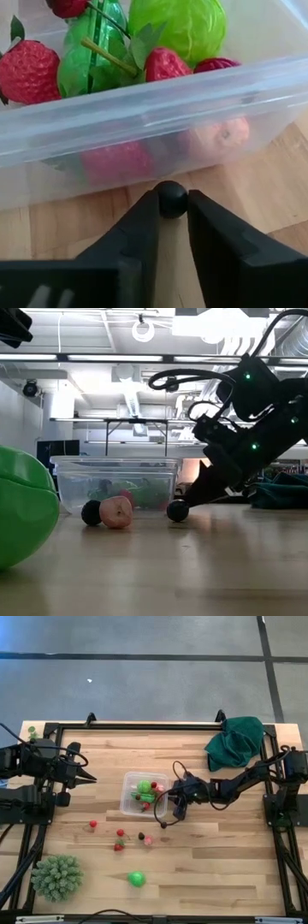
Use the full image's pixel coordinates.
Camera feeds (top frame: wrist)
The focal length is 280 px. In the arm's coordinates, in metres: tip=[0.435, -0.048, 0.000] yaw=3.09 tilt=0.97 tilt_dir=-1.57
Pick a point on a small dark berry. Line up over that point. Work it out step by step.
Small dark berry: at (171, 198)
Spot straight below the gripper: (175, 202)
Error right in the picture ≈ -0.002 m
Error up in the picture ≈ 0.001 m
Picture right, in the arm's axes = (cos(yaw), sin(yaw)) = (cos(3.09), sin(3.09)) = (-0.999, 0.052)
Picture up, in the arm's axes = (-sin(yaw), cos(yaw)) = (-0.052, -0.999)
Move = error right × picture right + error up × picture up = -0.002 × (-0.999, 0.052) + 0.001 × (-0.052, -0.999) = (0.002, -0.001) m
Target = tip + move = (0.435, -0.048) + (0.002, -0.001) = (0.437, -0.049) m
Distance to move = √(0.002² + (-0.001)²) = 0.002 m
Lined up to begin with (within 0.02 m)? 0.002 < 0.02, so yes
